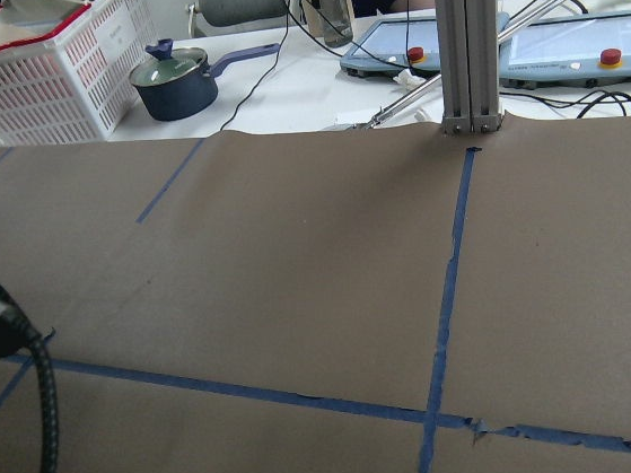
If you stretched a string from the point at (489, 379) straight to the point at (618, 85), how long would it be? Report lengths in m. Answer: Around 0.629 m, point to point.
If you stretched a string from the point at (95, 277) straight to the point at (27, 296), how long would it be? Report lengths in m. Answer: Around 0.082 m, point to point.
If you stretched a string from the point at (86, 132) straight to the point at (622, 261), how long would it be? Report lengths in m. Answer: Around 0.989 m, point to point.
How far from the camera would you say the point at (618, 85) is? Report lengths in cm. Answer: Close to 79.4 cm.
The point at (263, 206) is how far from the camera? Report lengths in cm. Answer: That's 62.8 cm.
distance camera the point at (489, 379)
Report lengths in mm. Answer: About 390 mm.
